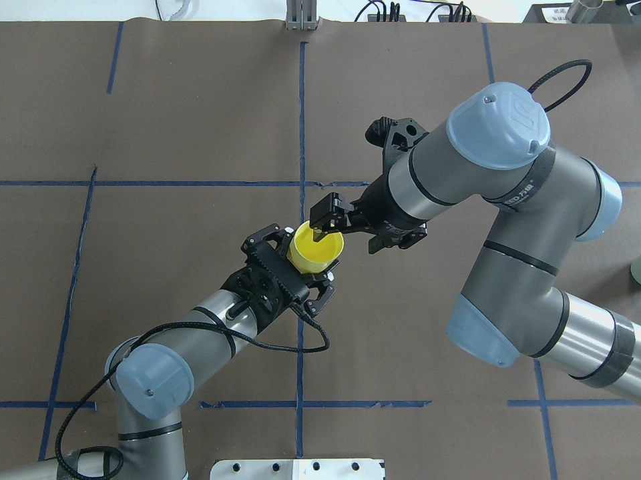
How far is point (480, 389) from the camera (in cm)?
76.6
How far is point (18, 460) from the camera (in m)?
0.718
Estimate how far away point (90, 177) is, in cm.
89.6
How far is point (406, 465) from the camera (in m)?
0.725
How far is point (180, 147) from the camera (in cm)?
92.3
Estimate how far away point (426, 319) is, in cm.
80.6
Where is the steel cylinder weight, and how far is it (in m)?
(579, 11), 1.076 m
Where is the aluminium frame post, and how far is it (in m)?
(301, 15), 0.992 m
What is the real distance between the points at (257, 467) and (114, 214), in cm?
51.0
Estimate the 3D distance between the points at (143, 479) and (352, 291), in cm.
43.3
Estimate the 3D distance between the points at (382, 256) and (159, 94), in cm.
56.9
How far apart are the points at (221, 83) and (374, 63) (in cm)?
32.8
